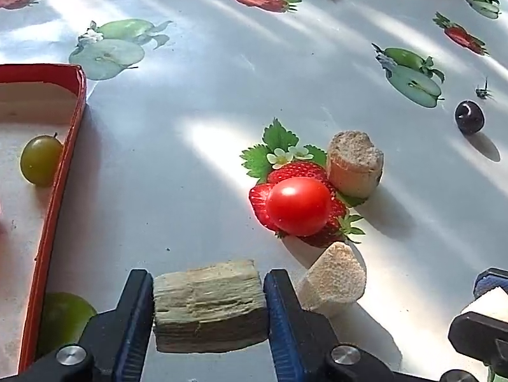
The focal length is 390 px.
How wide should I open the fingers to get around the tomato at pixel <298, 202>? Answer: 3.4 centimeters.
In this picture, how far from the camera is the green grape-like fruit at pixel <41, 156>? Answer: 20.2 centimeters.
